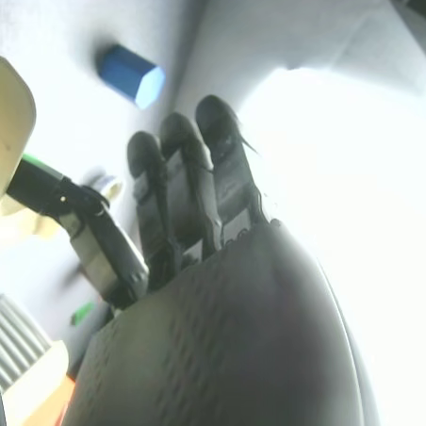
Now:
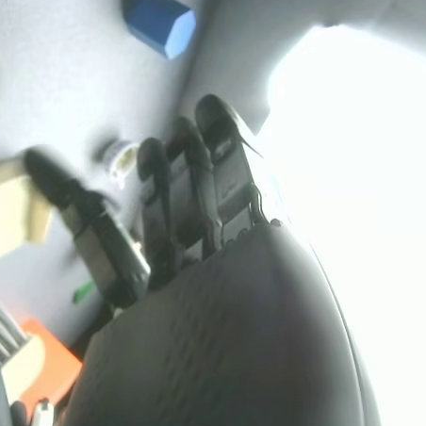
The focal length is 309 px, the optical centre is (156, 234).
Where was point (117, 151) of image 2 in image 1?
[103, 186]
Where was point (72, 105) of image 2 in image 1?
[55, 152]
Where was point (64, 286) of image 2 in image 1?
[62, 311]
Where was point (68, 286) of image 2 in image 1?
[66, 311]
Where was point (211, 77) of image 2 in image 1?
[190, 113]
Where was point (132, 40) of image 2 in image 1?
[109, 91]
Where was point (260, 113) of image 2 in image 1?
hidden
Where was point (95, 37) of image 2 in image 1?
[73, 94]
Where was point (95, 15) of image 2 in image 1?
[71, 77]
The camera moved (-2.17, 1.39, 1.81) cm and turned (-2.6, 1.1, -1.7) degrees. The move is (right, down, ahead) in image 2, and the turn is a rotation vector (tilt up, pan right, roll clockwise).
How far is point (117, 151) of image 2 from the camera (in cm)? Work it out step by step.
Same point in image 1: (103, 186)
Lens distortion: small
Without the rotation = (103, 186) rotated by (2.6, -1.1, 1.7) degrees = (98, 170)
Shift in x = 98 - 117 = -19 px
Pixels from centre = 98 - 156 = -58 px
Depth = (focal length * move right - pixels from centre * move ahead) / shift = (309 * (-2.17) - (-58) * 1.81) / (-19) = (-670.53 - (-104.98)) / (-19) = -565.55 / (-19) = 29.8 cm
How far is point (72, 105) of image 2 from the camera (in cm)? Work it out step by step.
Same point in image 1: (55, 152)
Lens distortion: small
Without the rotation = (55, 152) rotated by (2.6, -1.1, 1.7) degrees = (50, 133)
Shift in y = 133 - 105 = 28 px
Pixels from centre = 133 - 234 = -101 px
Depth = (focal length * move down - pixels from centre * move ahead) / shift = (309 * 1.39 - (-101) * 1.81) / 28 = (429.51 - (-182.81)) / 28 = 612.32 / 28 = 21.9 cm
